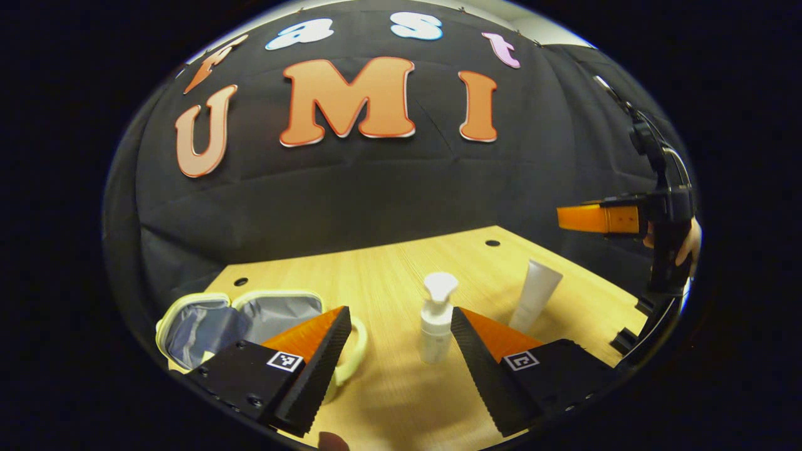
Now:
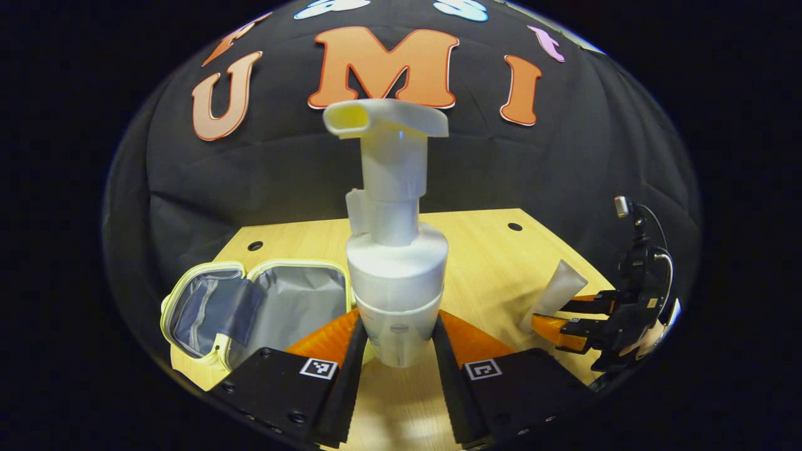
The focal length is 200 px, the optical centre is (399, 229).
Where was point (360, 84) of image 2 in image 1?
[326, 119]
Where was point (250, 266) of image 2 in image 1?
[235, 297]
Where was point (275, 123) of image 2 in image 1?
[253, 161]
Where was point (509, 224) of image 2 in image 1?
[486, 241]
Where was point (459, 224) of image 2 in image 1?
[436, 247]
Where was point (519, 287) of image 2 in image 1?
[500, 297]
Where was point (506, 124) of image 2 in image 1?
[468, 143]
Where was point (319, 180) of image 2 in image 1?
[296, 215]
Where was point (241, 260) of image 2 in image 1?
[227, 293]
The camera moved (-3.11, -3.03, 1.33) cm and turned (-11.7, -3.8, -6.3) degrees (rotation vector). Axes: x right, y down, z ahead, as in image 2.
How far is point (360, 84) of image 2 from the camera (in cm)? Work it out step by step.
Same point in image 1: (326, 119)
Lens distortion: too large to triangulate
Estimated depth ≈ 32.5 cm
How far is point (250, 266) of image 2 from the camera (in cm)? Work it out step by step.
Same point in image 1: (235, 297)
Lens distortion: too large to triangulate
Estimated depth ≈ 45.4 cm
